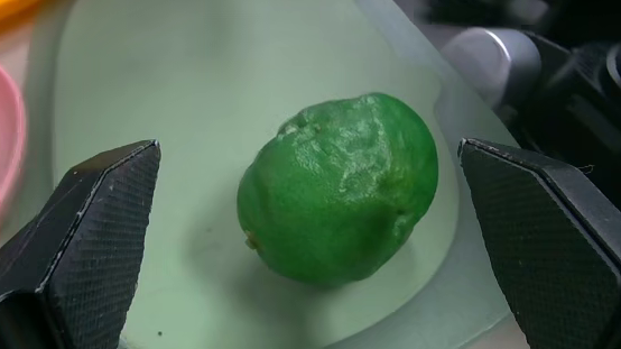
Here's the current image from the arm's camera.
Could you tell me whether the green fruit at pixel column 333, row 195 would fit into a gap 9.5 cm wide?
Yes.
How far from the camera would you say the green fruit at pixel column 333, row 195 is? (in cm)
11.7 cm.
